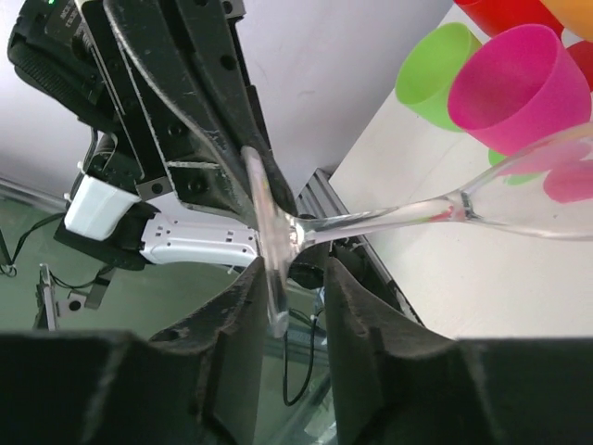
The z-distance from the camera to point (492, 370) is 0.032 m.
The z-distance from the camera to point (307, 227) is 0.141 m.
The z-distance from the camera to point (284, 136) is 0.747 m.
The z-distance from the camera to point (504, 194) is 0.143 m.
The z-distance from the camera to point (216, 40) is 0.165 m.
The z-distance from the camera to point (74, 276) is 0.772 m.
